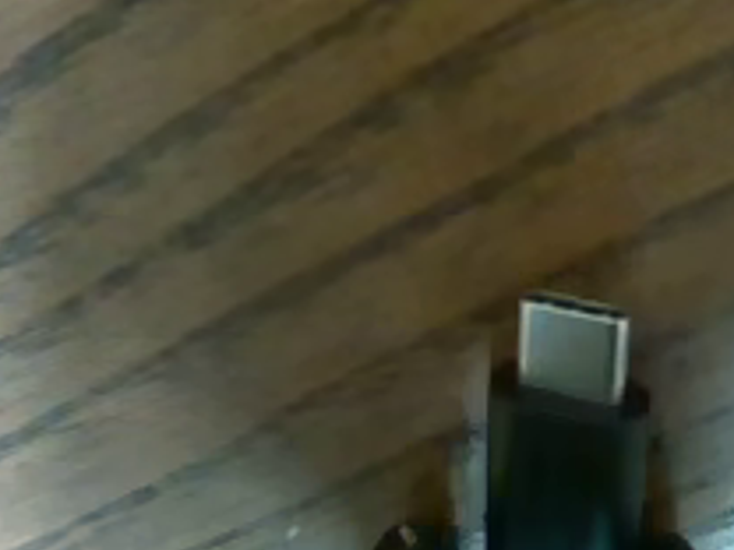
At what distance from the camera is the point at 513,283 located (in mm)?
87

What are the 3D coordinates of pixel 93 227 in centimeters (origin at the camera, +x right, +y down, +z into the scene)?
(-2.0, -0.4, 9.2)

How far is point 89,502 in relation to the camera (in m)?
0.104

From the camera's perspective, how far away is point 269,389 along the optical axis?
0.312 feet

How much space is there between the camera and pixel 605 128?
0.262 ft

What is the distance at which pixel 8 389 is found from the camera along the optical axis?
100mm

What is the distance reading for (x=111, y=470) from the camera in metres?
0.102

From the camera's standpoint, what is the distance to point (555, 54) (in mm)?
78

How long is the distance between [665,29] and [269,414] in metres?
0.044

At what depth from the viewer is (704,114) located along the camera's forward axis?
78mm

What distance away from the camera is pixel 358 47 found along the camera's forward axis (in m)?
0.081

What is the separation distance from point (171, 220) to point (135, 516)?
0.093ft

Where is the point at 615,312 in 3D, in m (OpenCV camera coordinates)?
(0.019, 0.003, 0.086)

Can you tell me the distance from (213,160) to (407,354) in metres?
0.021

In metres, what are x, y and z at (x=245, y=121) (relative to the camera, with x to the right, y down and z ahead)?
(-0.008, -0.011, 0.085)
